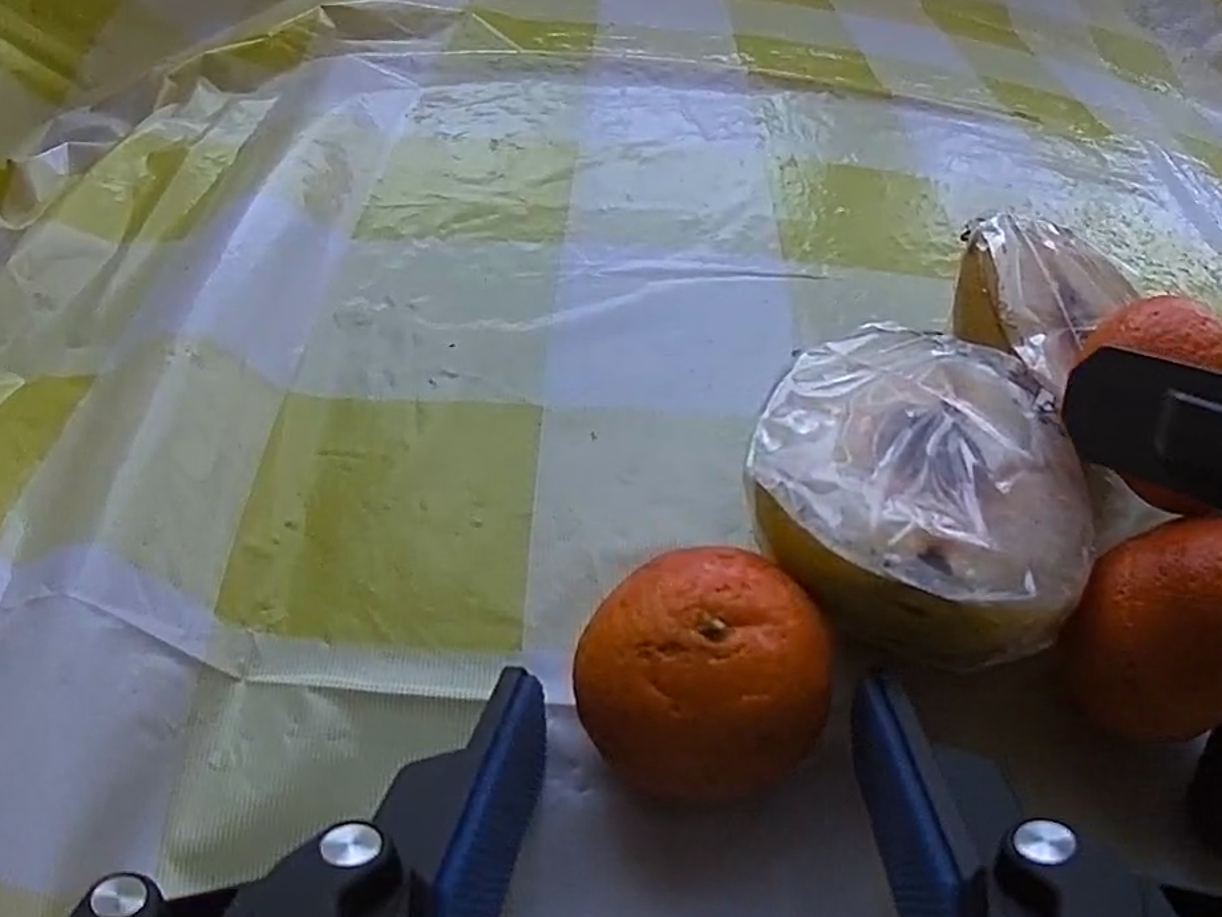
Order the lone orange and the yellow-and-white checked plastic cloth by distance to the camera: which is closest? the lone orange
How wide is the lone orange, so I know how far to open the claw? 3.6 cm
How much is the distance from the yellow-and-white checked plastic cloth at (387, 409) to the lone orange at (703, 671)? 9.5 cm
